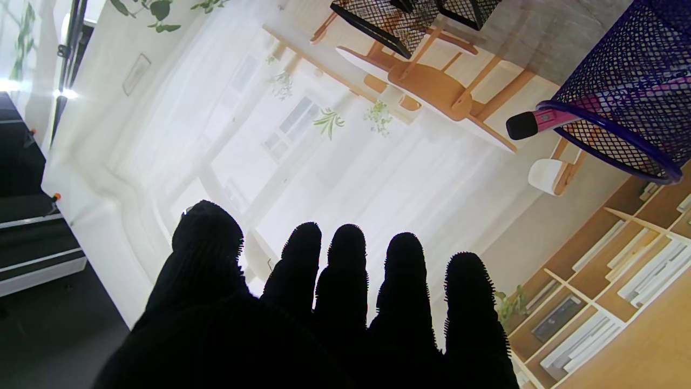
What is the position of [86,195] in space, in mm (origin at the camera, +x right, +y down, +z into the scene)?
(-845, -9, 983)

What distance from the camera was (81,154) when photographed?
1000 mm

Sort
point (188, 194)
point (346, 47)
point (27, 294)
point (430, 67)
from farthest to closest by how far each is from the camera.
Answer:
point (27, 294)
point (188, 194)
point (346, 47)
point (430, 67)

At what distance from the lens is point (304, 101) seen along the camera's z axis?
66.4 cm

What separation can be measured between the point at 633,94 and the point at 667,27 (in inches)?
1.46

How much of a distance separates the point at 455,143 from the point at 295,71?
42.0 centimetres

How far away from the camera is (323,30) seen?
0.672 meters

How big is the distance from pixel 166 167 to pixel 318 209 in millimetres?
541

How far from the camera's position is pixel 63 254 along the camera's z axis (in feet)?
8.734

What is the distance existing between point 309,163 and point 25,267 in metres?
3.290

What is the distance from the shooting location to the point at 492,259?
435 millimetres

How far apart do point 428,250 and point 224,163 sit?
527mm

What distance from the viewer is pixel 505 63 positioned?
47.0 centimetres

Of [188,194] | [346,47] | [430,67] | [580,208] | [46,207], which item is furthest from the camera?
[46,207]

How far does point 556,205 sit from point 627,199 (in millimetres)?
79

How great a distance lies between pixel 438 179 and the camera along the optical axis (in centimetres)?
48.4

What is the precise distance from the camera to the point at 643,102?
0.524 ft

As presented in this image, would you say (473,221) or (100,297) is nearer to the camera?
(473,221)

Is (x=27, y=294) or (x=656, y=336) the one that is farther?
(x=27, y=294)

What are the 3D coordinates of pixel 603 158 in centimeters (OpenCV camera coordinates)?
(20.1, -3.1, 22.0)

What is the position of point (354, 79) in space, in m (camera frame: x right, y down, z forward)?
(0.035, -0.245, 0.606)

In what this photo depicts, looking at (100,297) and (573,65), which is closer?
(573,65)

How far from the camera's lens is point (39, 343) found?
2.230 m
